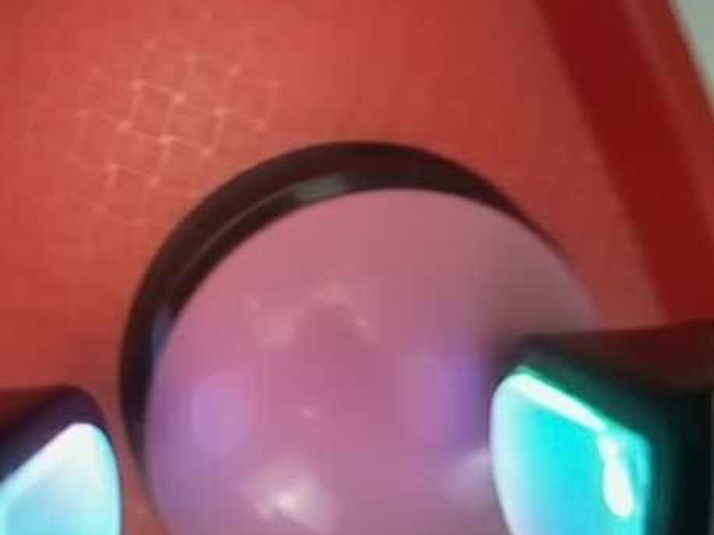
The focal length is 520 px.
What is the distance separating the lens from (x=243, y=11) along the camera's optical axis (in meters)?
0.094

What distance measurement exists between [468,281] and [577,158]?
0.058 m

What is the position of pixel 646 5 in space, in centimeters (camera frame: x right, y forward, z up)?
(5.4, 9.2, 4.8)

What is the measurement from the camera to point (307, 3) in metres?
0.096

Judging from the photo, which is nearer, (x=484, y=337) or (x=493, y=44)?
(x=484, y=337)

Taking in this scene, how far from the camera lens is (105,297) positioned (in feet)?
0.313

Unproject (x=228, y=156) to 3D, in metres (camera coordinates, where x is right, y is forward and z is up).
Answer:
(-0.025, 0.097, 0.021)

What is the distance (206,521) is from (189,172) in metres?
0.060

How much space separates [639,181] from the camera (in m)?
0.110

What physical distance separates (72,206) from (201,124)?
2.9cm

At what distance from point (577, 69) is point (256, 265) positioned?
0.271ft

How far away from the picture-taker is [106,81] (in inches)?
3.54

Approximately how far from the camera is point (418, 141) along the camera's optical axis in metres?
0.105

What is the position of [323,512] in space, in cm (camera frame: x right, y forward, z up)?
(-0.5, 7.3, -3.4)

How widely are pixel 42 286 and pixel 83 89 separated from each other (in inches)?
1.50

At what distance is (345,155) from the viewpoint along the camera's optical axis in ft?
0.278

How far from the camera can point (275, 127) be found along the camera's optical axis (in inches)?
3.86

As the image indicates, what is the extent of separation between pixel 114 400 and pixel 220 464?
0.041 metres

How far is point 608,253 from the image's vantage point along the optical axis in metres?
0.118

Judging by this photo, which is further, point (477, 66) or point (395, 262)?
point (477, 66)

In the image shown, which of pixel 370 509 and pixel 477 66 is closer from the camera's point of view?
pixel 370 509
